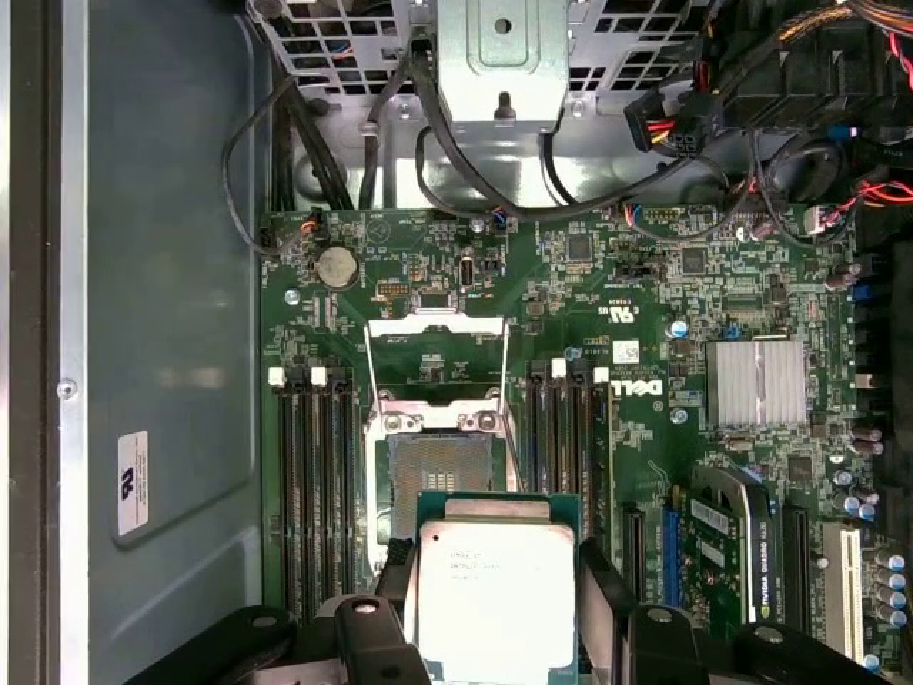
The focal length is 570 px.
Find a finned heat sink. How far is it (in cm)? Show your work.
Position in the image: (756, 387)
Edges: (709, 386), (803, 382)
Size in the image = sqrt((803 - 709)^2 + (386 - 382)^2) = 94 px
True size ≈ 4.6 cm
Depth = focal length * true size / size in the image = 570 * 4.6 / 94 = 27.9 cm
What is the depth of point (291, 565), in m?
0.281
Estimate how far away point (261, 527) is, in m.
0.286
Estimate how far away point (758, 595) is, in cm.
21.5
